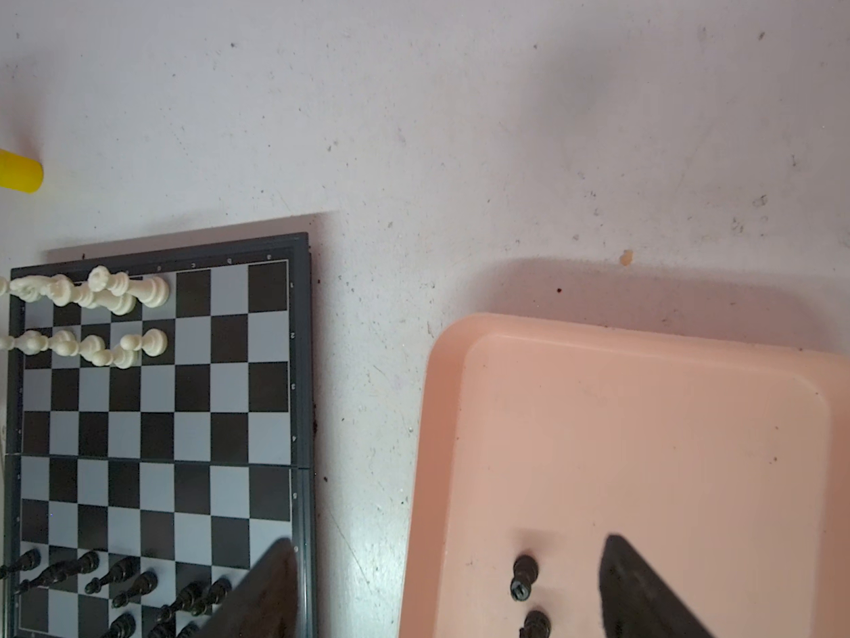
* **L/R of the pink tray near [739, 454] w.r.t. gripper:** right
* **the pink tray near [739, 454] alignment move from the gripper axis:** 13.7cm right, then 6.5cm down
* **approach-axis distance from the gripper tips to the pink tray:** 9.4cm
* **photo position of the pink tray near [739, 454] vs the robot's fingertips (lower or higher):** higher
